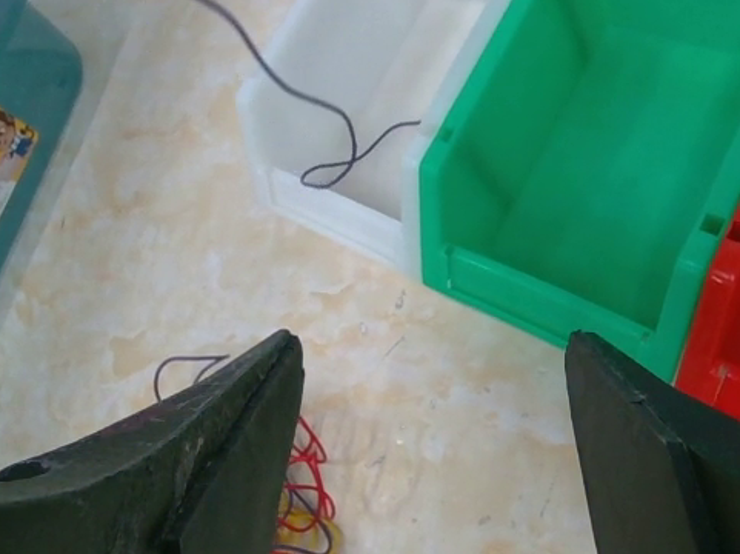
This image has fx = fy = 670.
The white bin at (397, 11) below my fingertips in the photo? no
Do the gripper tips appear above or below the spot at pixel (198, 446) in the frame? above
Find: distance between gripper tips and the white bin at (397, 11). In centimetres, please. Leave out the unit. 29.4
